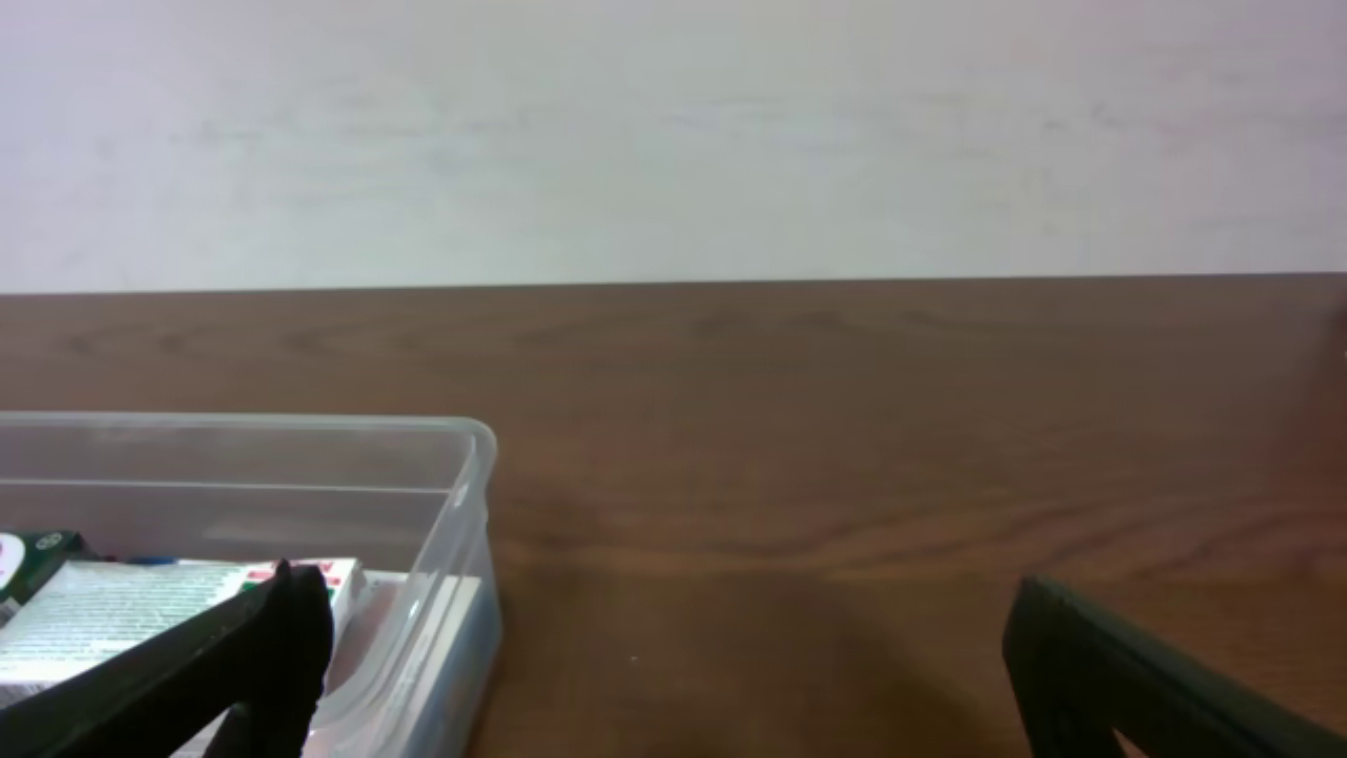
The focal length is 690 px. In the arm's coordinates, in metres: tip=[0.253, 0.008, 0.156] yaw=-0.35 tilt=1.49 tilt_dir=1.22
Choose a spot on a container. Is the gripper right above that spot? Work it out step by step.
Container: pixel (232, 487)
Where the gripper would land: below the picture
Gap right in the picture ≈ -0.196 m
Gap up in the picture ≈ 0.165 m
Picture right, in the arm's axes = (cos(yaw), sin(yaw)) = (cos(-0.35), sin(-0.35)) = (0.939, -0.343)
Picture up, in the arm's axes = (-sin(yaw), cos(yaw)) = (0.343, 0.939)
Move = gap right · picture right + gap up · picture up = -0.196 · (0.939, -0.343) + 0.165 · (0.343, 0.939) = (-0.127, 0.222) m
New position = tip + move = (0.253, 0.008) + (-0.127, 0.222) = (0.126, 0.230) m
Distance to move = √((-0.127)² + 0.222²) = 0.256 m
Lined up (within 0.02 m)? 0.256 ≥ 0.02, so no
